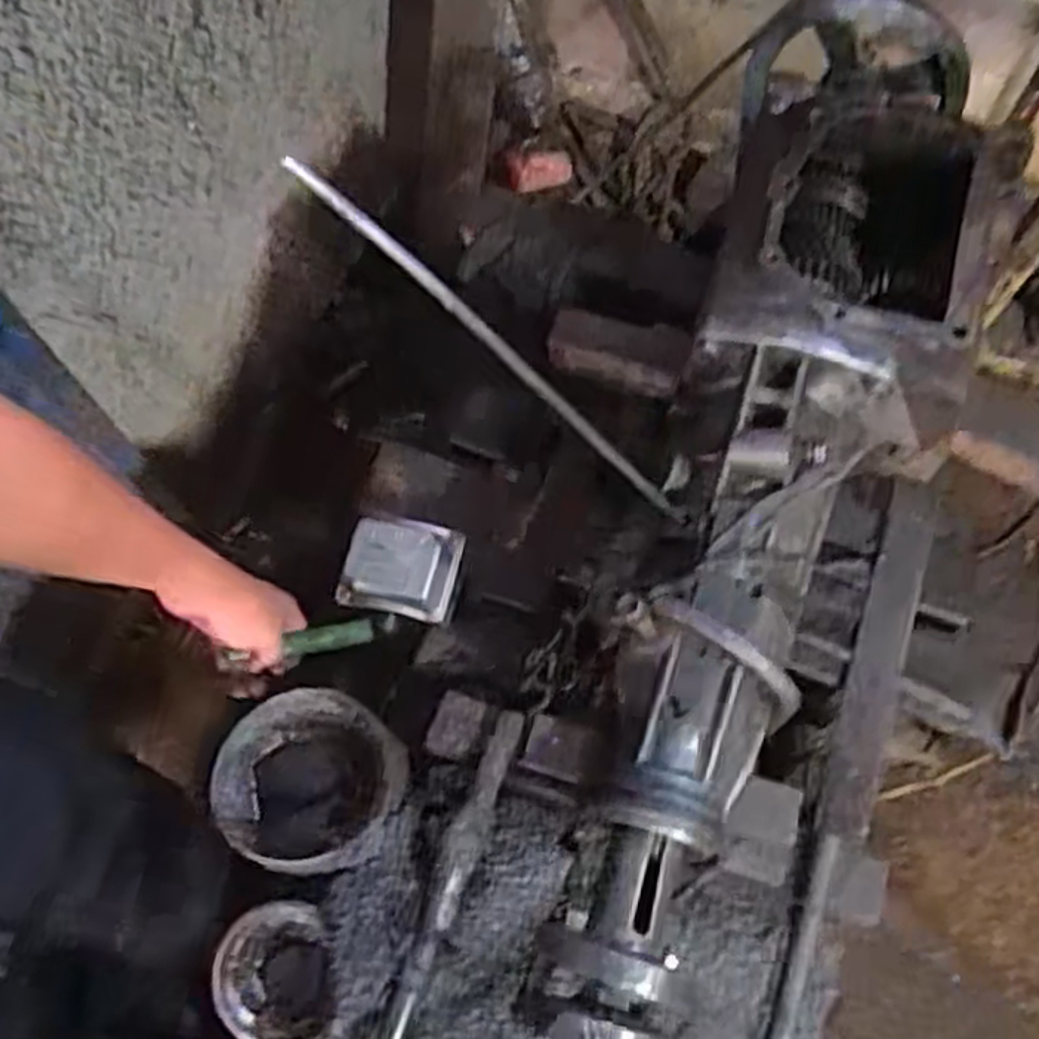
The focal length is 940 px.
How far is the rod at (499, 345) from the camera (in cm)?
48.0
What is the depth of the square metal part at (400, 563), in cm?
71.2
